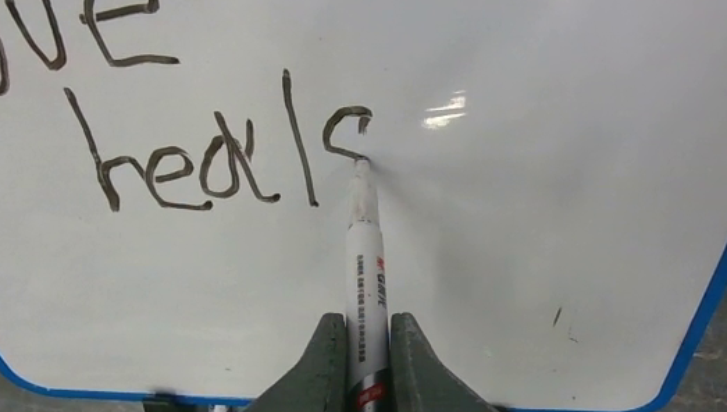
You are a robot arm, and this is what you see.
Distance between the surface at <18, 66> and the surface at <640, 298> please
Looks like 0.208m.

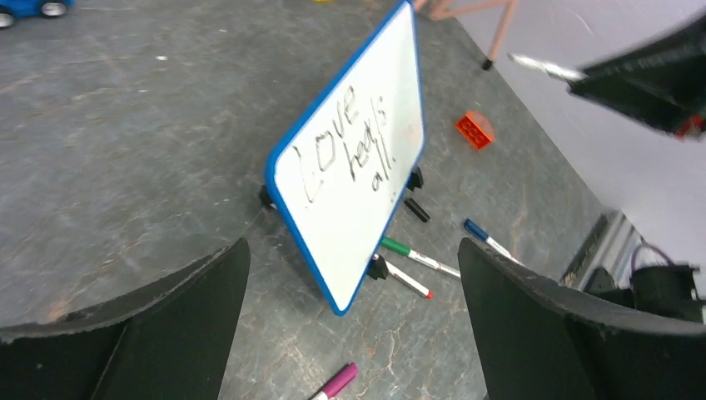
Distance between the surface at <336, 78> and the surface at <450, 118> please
Looks like 0.390m.

